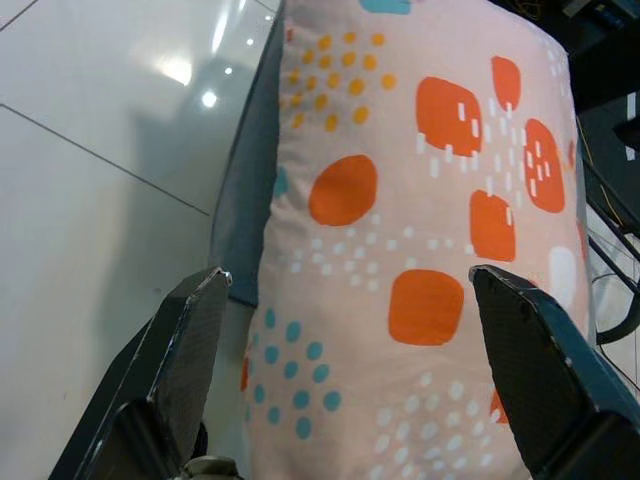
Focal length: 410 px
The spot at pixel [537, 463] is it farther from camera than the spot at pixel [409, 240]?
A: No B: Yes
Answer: A
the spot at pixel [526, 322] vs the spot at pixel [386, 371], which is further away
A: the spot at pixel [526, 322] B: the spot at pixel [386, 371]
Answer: B
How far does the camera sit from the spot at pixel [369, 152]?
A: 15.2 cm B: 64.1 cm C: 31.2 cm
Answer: C
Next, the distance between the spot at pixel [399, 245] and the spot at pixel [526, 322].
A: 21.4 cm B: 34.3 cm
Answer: A
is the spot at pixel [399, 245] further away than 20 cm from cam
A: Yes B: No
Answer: A
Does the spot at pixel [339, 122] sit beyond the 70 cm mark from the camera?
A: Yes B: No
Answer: B
